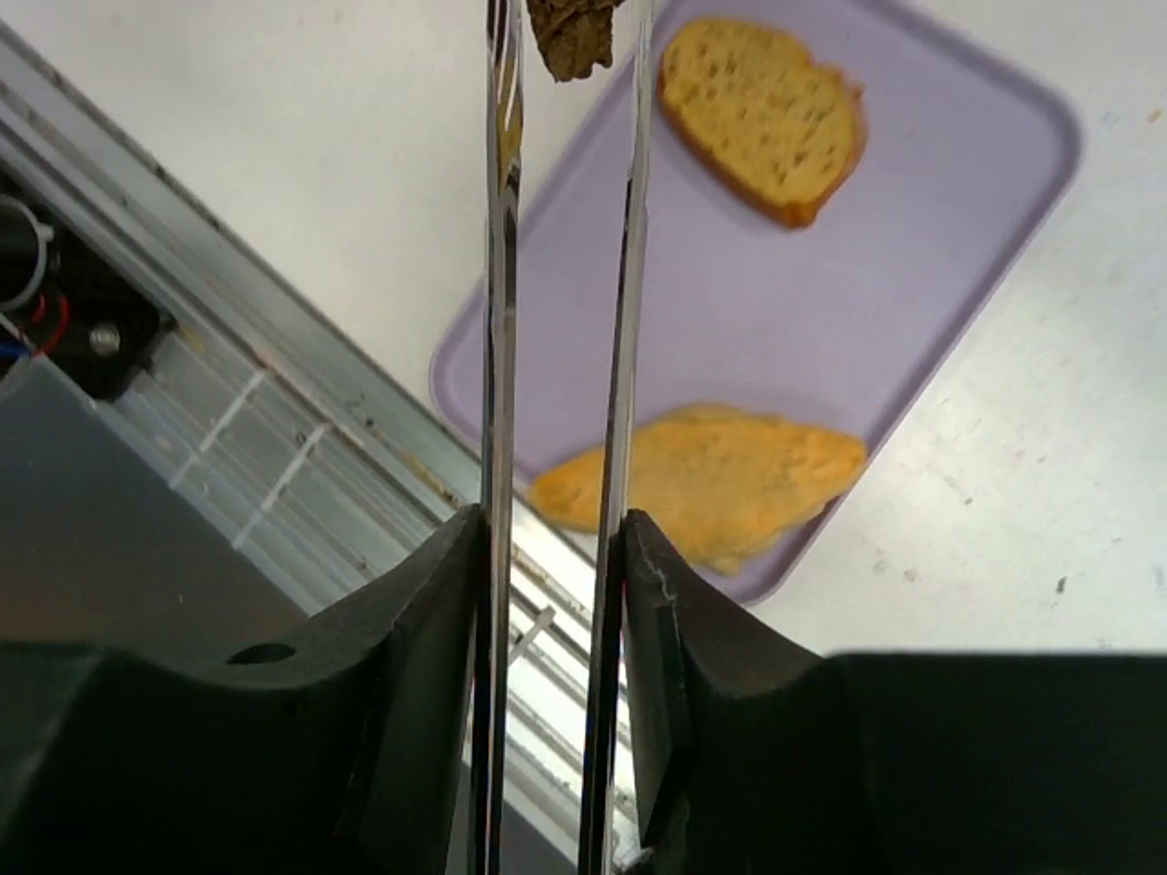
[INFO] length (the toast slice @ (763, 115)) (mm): 112
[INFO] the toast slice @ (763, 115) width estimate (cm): 7.4
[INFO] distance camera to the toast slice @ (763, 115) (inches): 13.8
